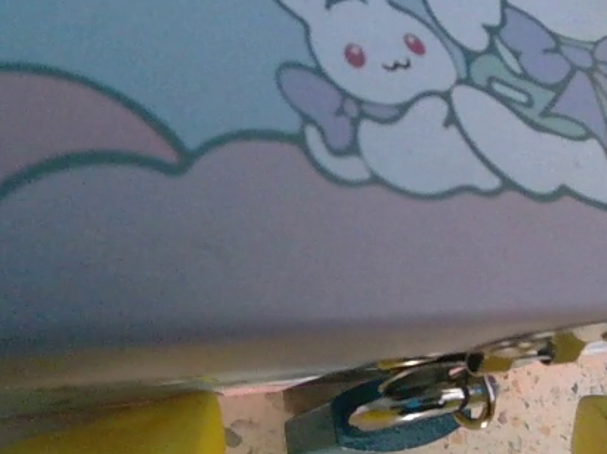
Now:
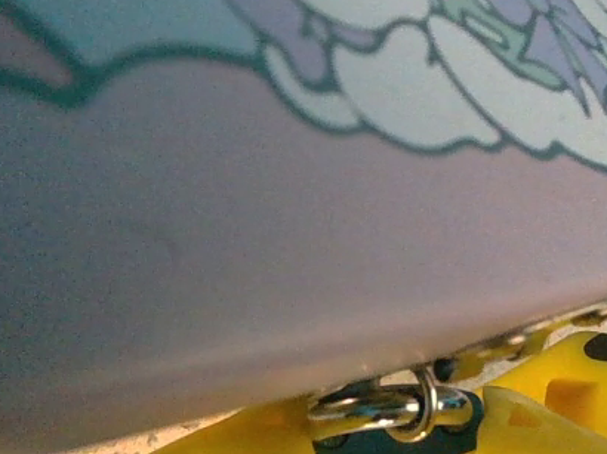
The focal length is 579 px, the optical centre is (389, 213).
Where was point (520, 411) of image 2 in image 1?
moved
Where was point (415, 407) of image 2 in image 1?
moved
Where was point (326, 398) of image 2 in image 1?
on the gripper
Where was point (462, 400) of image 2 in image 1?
on the gripper
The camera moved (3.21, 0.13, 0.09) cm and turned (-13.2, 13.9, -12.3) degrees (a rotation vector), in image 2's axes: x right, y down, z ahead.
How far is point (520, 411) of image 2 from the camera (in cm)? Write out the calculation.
Same point in image 1: it moved, so can't triangulate
Depth ≈ 8.2 cm
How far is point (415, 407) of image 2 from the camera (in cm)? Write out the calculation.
Same point in image 1: it moved, so can't triangulate
Depth ≈ 7.7 cm
